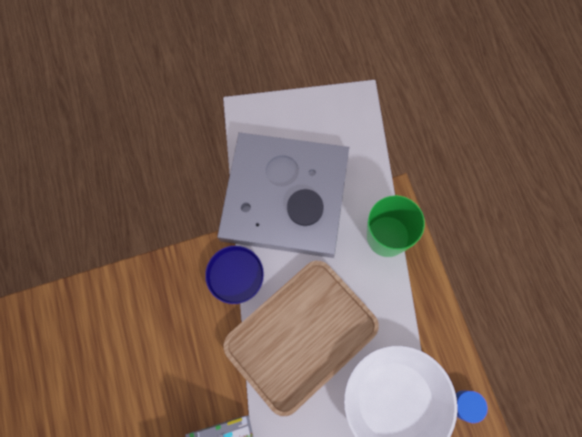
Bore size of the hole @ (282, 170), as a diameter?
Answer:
Approximately 1.6 inches.
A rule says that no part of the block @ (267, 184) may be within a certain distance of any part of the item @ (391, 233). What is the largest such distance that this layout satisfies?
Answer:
Approximately 1.3 inches.
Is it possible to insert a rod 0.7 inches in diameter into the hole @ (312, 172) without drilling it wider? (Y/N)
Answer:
N.
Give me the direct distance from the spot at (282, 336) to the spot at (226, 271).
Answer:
Approximately 4.0 inches.
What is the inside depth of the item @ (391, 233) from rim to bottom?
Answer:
Approximately 2.6 inches.
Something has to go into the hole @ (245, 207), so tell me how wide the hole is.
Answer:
Approximately 0.5 inches.
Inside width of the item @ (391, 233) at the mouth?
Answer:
Approximately 2.3 inches.
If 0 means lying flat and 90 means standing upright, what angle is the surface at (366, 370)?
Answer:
Approximately 63 deg.
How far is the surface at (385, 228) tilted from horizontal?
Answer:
Approximately 0 deg.
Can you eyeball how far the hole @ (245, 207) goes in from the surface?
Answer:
Approximately 0.5 inches.
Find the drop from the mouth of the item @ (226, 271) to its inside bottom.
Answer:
Approximately 0.4 inches.
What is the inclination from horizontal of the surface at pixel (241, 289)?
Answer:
Approximately 0 deg.
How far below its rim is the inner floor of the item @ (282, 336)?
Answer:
Approximately 0.5 inches.
